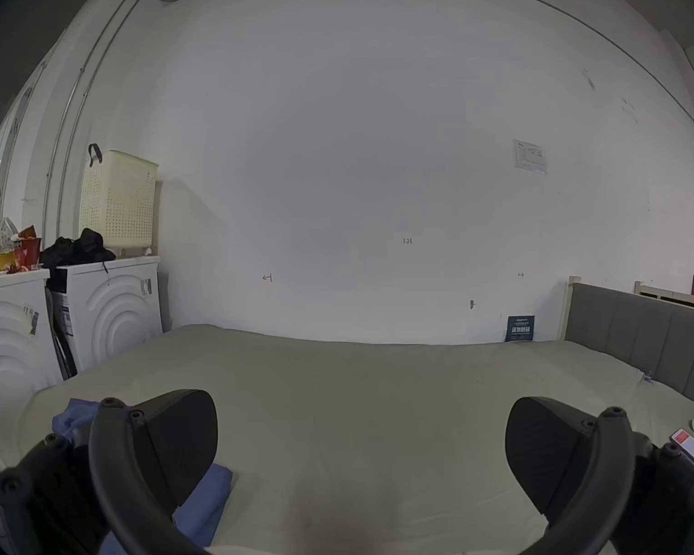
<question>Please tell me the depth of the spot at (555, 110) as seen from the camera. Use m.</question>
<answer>0.977</answer>
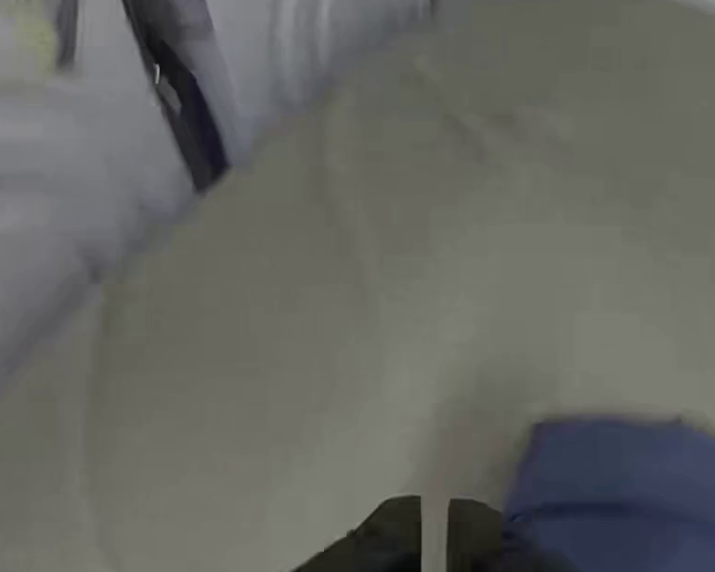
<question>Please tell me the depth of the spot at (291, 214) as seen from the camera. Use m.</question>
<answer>0.450</answer>
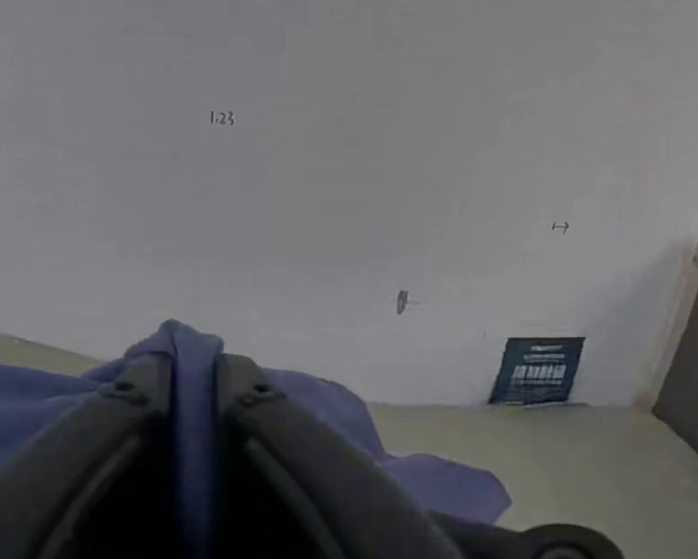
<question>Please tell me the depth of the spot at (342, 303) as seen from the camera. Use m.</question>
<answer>0.891</answer>
